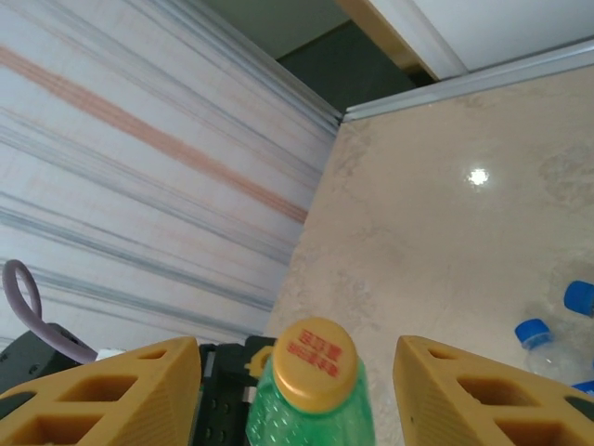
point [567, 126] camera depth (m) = 0.455
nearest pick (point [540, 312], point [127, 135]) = point [540, 312]
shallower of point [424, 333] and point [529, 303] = point [529, 303]
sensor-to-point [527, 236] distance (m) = 0.441
